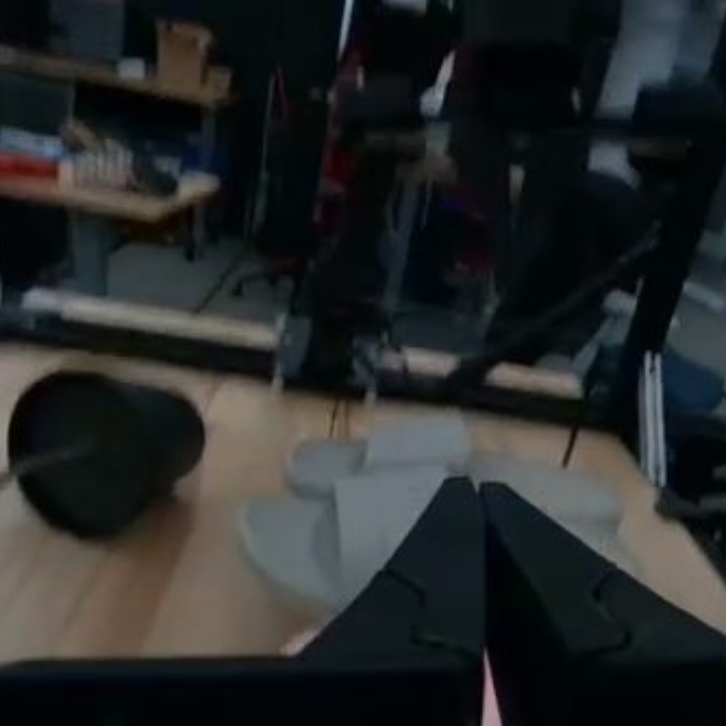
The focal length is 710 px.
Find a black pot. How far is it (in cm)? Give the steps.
Pixel: (135, 427)
Edges: (8, 434), (179, 479)
Apparent span = sqrt((179 - 8)^2 + (479 - 434)^2) = 177 px
Real span ≈ 12.5 cm
Distance = focal length * real span / apparent span = 710 * 12.5 / 177 = 50.1 cm
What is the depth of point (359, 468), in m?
0.52
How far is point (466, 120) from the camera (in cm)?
35.4
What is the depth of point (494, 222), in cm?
35.8
